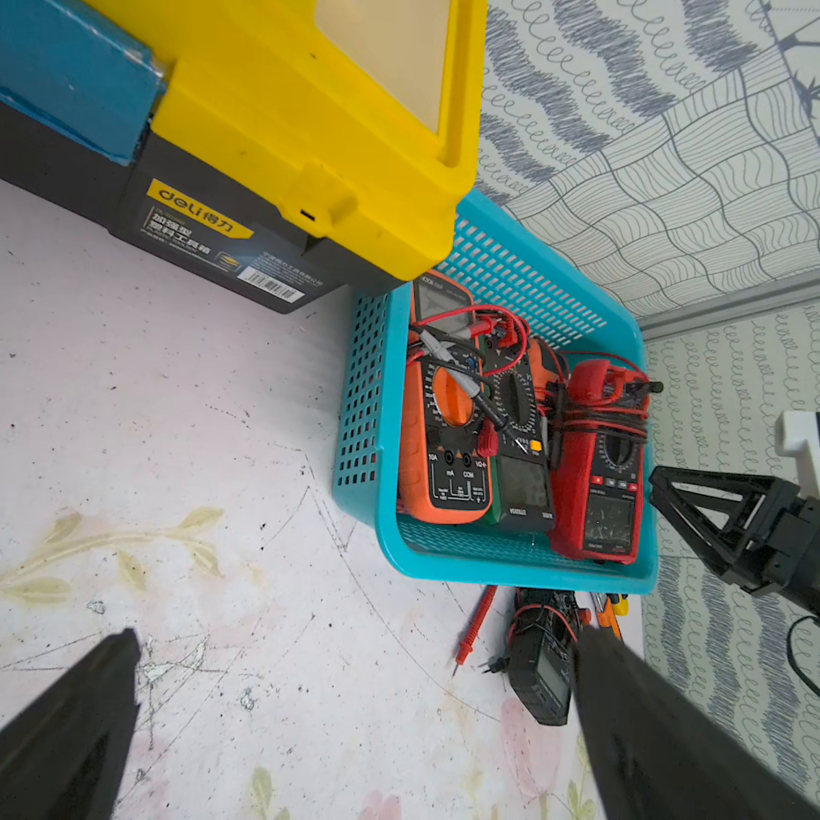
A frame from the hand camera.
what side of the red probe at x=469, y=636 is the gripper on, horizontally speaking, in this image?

left

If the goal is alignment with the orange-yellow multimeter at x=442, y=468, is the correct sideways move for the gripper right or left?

right

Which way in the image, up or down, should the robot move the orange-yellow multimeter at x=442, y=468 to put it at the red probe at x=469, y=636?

down

